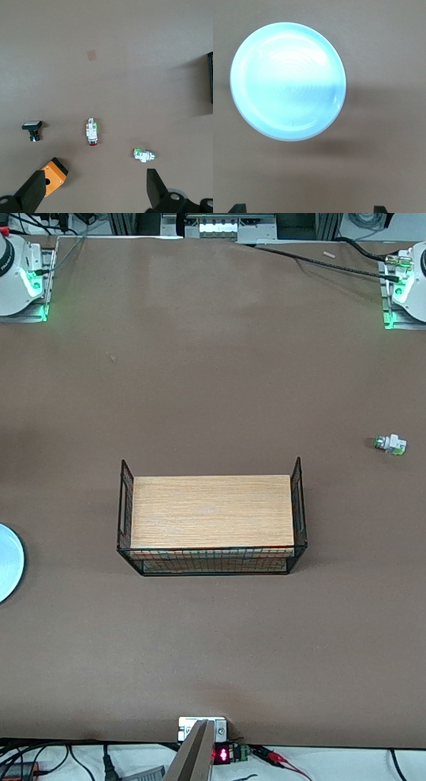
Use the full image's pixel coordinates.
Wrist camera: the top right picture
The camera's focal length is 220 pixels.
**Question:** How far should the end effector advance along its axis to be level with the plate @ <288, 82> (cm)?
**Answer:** 21.9

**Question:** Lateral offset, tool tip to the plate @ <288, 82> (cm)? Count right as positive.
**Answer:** -5.2

